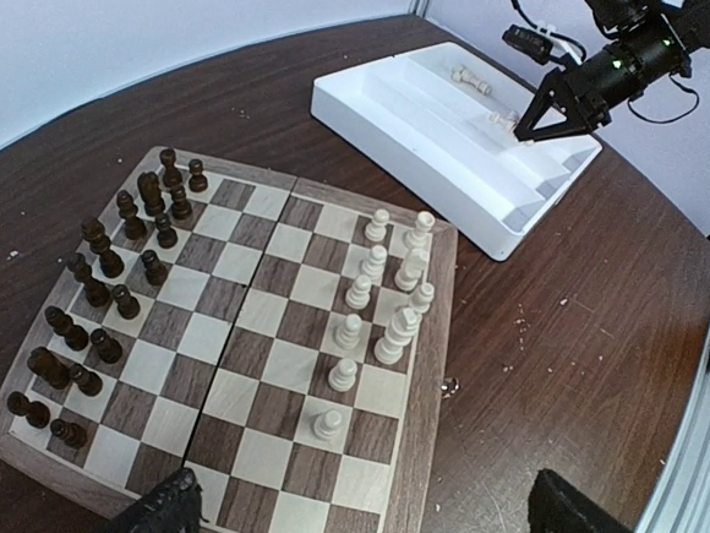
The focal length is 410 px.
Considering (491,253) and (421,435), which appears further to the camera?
(491,253)

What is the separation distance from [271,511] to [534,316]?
10.42 inches

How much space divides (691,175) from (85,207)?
32.66 inches

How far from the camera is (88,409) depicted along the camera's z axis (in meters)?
0.208

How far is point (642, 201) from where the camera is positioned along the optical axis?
1.605 feet

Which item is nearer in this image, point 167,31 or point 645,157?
point 167,31

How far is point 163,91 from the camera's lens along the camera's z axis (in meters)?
0.430

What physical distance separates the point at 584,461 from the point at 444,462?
0.124 meters

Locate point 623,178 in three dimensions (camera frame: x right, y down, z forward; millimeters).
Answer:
(395, -134, 511)

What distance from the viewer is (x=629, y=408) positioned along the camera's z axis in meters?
0.300

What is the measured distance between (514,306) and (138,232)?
1.027ft

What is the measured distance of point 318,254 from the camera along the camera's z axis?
0.995 feet

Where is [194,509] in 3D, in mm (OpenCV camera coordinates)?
(-41, 61, 87)

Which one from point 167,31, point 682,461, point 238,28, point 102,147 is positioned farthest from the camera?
point 238,28

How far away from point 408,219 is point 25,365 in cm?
31.4

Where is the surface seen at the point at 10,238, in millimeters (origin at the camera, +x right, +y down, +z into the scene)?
(-316, -30, 287)

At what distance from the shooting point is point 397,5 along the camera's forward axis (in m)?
0.698

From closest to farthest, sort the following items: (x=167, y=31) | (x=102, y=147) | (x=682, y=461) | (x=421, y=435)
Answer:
(x=421, y=435), (x=682, y=461), (x=102, y=147), (x=167, y=31)

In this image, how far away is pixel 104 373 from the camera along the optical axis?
22.3 cm

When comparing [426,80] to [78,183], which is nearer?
[78,183]

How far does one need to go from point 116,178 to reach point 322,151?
0.678ft

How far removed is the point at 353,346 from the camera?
0.867ft

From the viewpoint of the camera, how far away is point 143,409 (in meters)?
0.217
